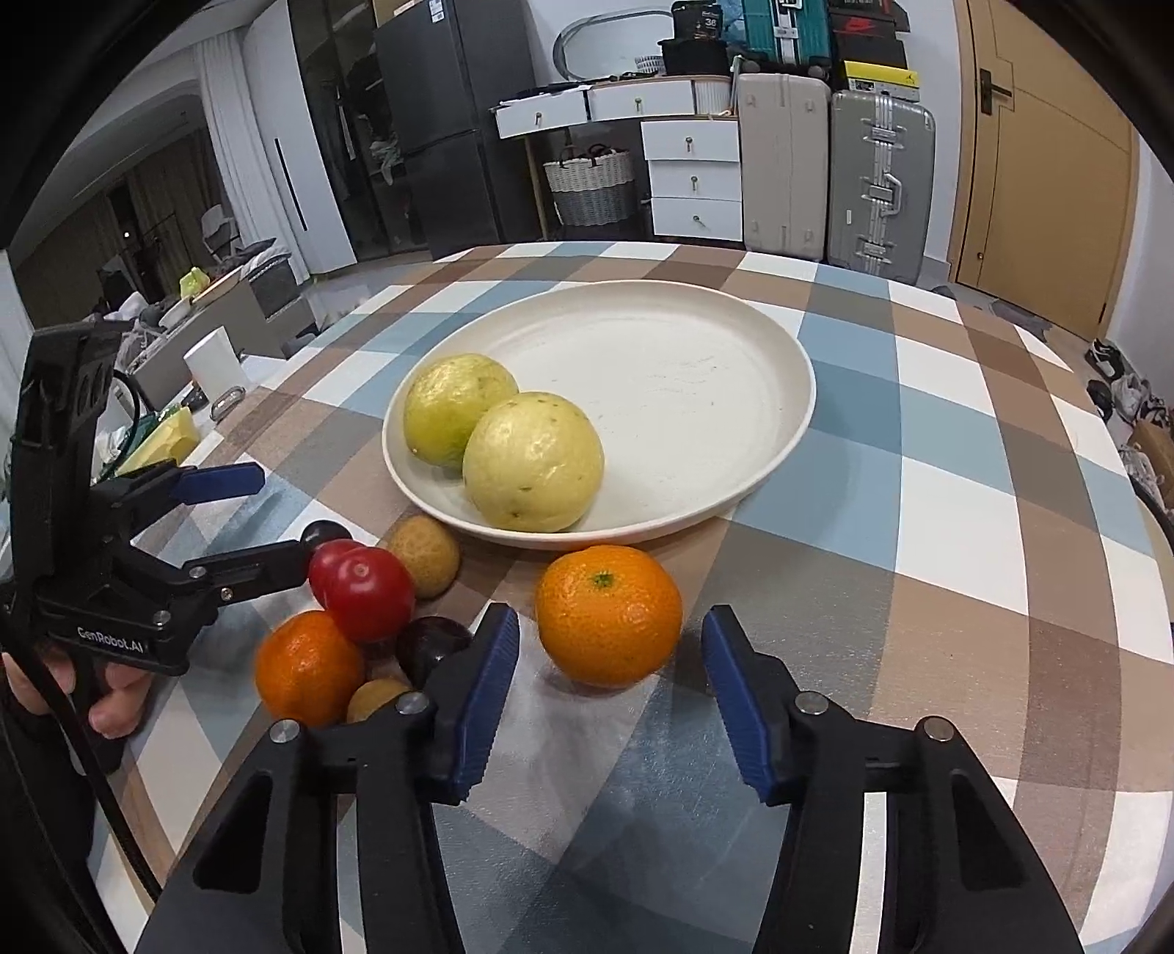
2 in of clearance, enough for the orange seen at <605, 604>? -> yes
